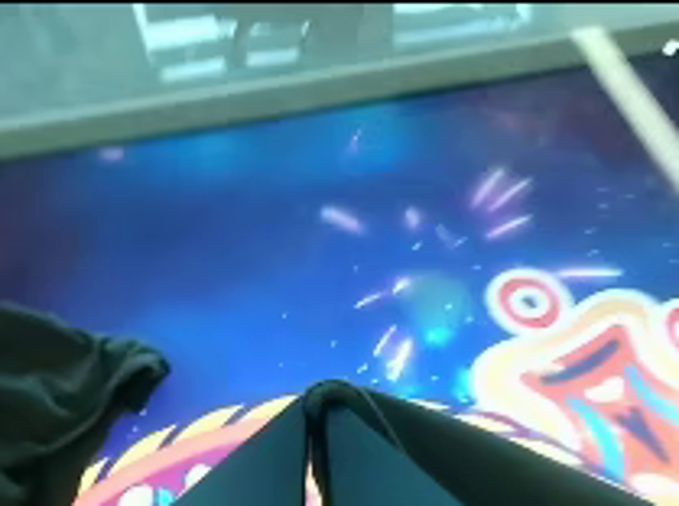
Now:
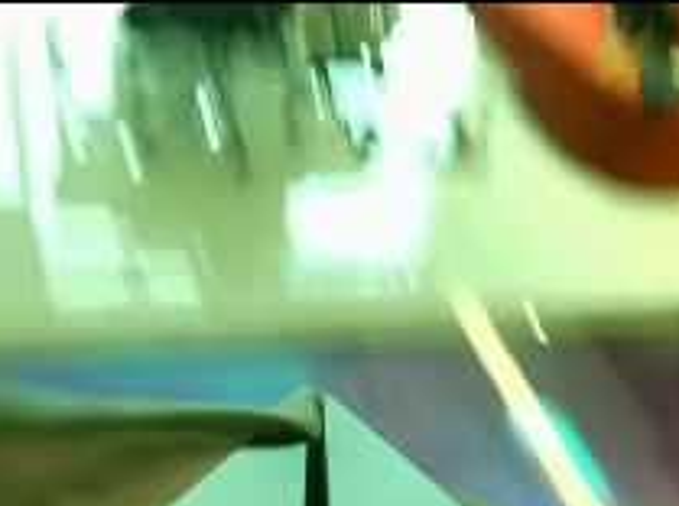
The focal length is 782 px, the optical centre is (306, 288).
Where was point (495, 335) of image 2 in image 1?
[629, 56]
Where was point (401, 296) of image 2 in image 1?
[515, 27]
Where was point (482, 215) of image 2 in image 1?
out of view
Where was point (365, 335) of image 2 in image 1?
[476, 78]
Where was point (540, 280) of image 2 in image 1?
out of view
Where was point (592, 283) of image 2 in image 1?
out of view
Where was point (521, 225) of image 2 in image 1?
out of view
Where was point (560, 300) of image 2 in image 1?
out of view
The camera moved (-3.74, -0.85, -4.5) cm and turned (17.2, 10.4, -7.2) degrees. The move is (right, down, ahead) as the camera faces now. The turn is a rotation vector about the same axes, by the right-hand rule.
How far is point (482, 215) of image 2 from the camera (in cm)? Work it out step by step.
Match in image 1: out of view, so can't triangulate
Depth by eye ≈ 130.3 cm
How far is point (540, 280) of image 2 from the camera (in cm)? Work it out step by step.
Match in image 1: out of view, so can't triangulate
Depth by eye ≈ 118.4 cm
